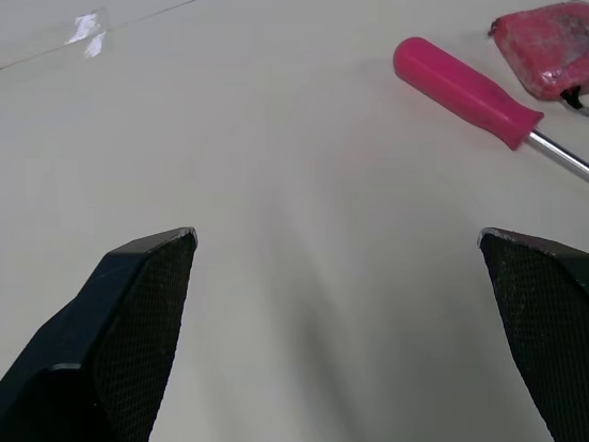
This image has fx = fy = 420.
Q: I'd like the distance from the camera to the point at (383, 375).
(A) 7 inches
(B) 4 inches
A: A
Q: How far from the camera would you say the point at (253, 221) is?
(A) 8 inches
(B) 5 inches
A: A
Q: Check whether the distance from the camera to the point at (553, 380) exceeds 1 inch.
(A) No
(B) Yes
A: B
